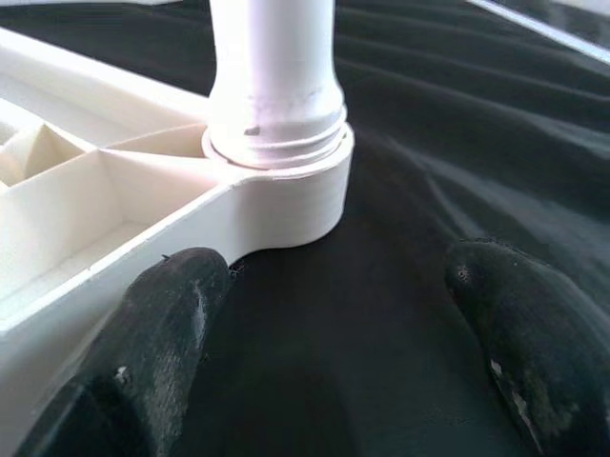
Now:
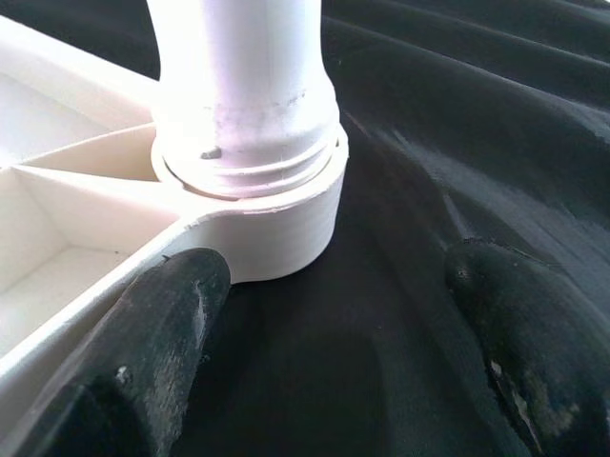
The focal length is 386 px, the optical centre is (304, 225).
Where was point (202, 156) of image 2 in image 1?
[245, 132]
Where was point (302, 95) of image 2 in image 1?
[319, 91]
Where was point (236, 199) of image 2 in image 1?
[267, 169]
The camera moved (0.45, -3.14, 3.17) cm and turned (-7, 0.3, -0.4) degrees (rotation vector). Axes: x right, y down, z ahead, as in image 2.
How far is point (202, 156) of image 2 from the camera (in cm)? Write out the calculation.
Match in image 1: (245, 132)
Lens distortion: small
With the camera's turn undone = (245, 132) rotated by (7, -0.3, 0.4) degrees = (241, 80)
Parallax in y = 80 - 156 = -76 px
Pixels from centre = 80 - 225 = -145 px
Depth = (focal length * move down - pixels from centre * move ahead) / parallax = (386 * (-3.14) - (-145) * 3.17) / (-76) = (-1212.04 - (-459.65)) / (-76) = -752.39 / (-76) = 9.9 cm
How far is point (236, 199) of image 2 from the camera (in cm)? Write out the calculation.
Match in image 1: (267, 169)
Lens distortion: small
With the camera's turn undone = (267, 169) rotated by (7, -0.3, 0.4) degrees = (265, 119)
Parallax in y = 119 - 199 = -80 px
Pixels from centre = 119 - 225 = -106 px
Depth = (focal length * move down - pixels from centre * move ahead) / parallax = (386 * (-3.14) - (-106) * 3.17) / (-80) = (-1212.04 - (-336.02)) / (-80) = -876.02 / (-80) = 11.0 cm
